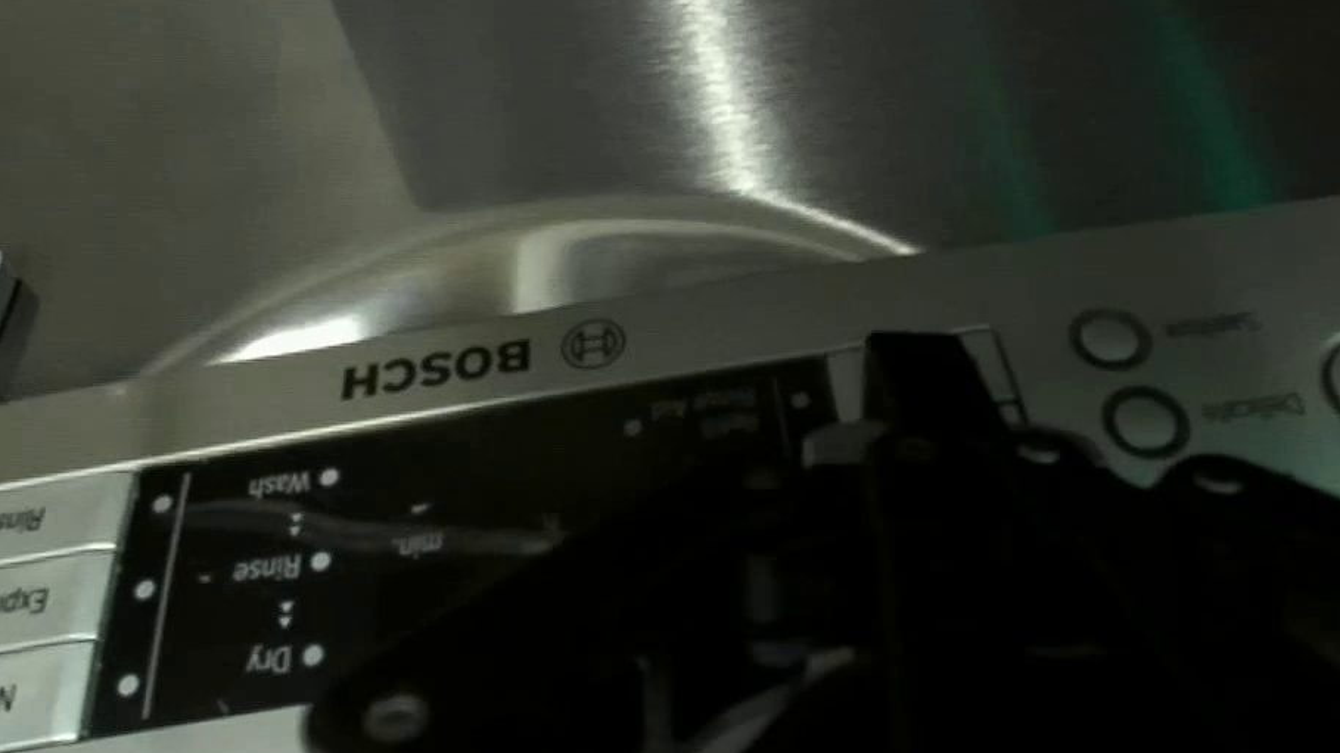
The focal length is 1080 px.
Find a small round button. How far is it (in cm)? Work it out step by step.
Location: (1149, 426)
Edge pixels: (1104, 422), (1187, 422)
Span in pixels = 1187 - 1104 = 83 px
Real span ~ 1.3 cm
Depth = focal length * real span / span in pixels = 1080 * 1.3 / 83 = 16.9 cm
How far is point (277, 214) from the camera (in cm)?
25.9
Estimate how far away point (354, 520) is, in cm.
17.6
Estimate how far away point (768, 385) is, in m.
0.18
